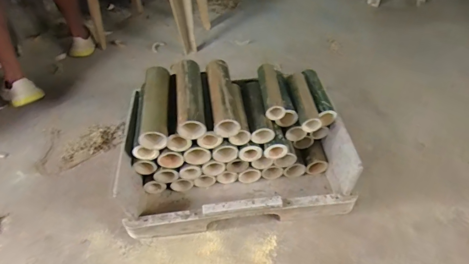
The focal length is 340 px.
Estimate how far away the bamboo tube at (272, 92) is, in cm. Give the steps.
Opposite edges: (265, 63), (277, 120)
Actual span ≈ 15.6 cm
Apparent span = sqrt((277 - 265)^2 + (120 - 63)^2) = 58 px
Depth = focal length * actual span / apparent span = 340 * 15.6 / 58 = 91.4 cm
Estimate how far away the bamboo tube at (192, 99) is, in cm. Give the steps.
Opposite edges: (189, 59), (191, 139)
Actual span ≈ 20.7 cm
Apparent span = sqrt((191 - 189)^2 + (139 - 59)^2) = 80 px
Depth = focal length * actual span / apparent span = 340 * 20.7 / 80 = 88.0 cm
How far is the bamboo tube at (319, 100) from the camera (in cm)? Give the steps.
Opposite edges: (309, 69), (331, 124)
Actual span ≈ 16.7 cm
Apparent span = sqrt((331 - 309)^2 + (124 - 69)^2) = 59 px
Depth = focal length * actual span / apparent span = 340 * 16.7 / 59 = 96.2 cm
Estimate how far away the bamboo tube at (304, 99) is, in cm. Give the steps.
Opposite edges: (294, 73), (313, 132)
Actual span ≈ 16.8 cm
Apparent span = sqrt((313 - 294)^2 + (132 - 73)^2) = 62 px
Depth = focal length * actual span / apparent span = 340 * 16.8 / 62 = 92.1 cm
